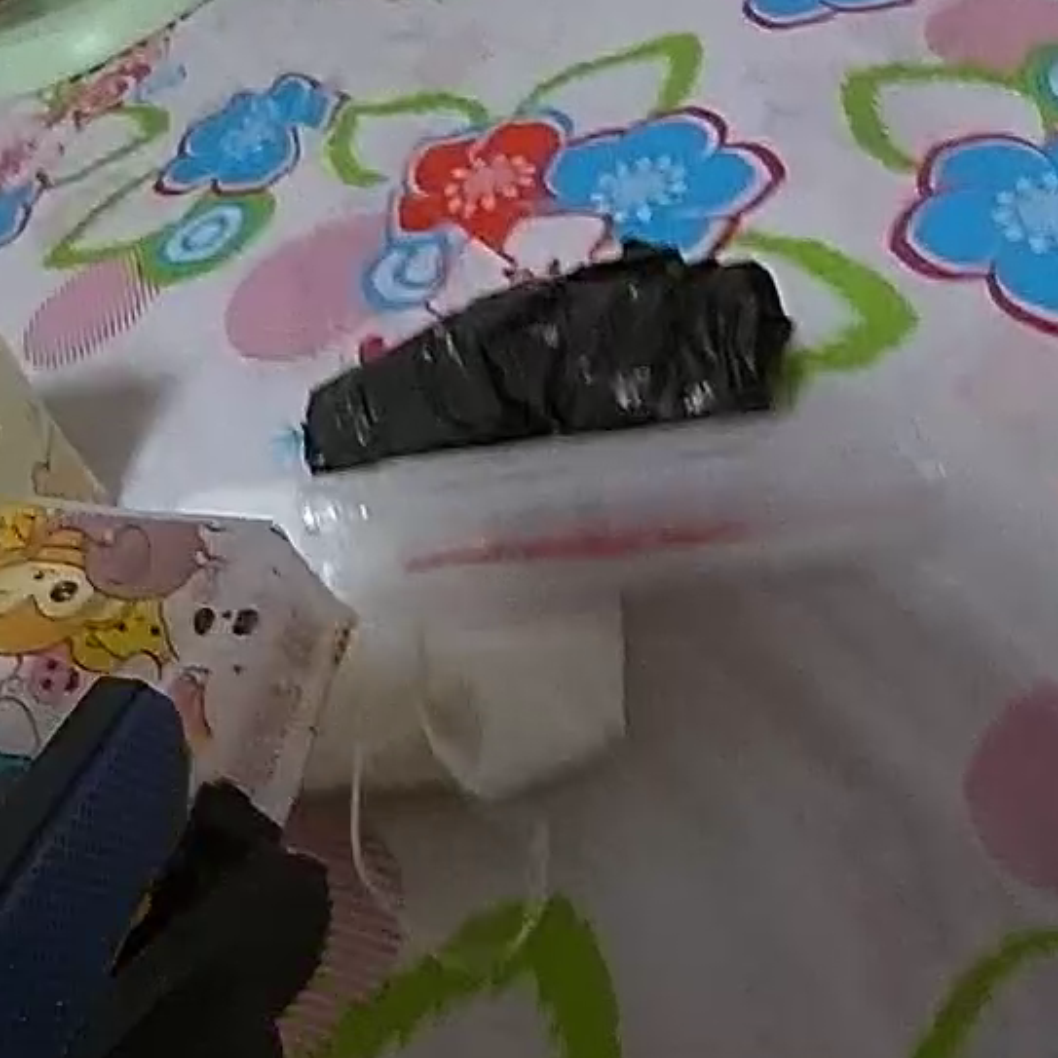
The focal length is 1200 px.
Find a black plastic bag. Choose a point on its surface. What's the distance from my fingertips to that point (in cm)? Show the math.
Where the fingertips would meet: pixel (647, 694), depth ≈ 12.9 cm
Black plastic bag: pixel (620, 341), depth ≈ 24.2 cm
Forward = object depth - fingertip depth = 24.2 - 12.9 = 11.3 cm
Right of the fingertips ≈ -0.4 cm
Down from the fingertips ≈ -4.1 cm
Distance = √(forward² + right² + down²) = √(11.3² + (-0.4)² + (-4.1)²) = 12.0 cm
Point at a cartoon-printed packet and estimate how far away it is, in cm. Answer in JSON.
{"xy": [197, 606], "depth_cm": 13.2}
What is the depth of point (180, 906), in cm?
10.8
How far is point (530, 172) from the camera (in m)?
0.356
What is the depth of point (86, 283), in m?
0.378
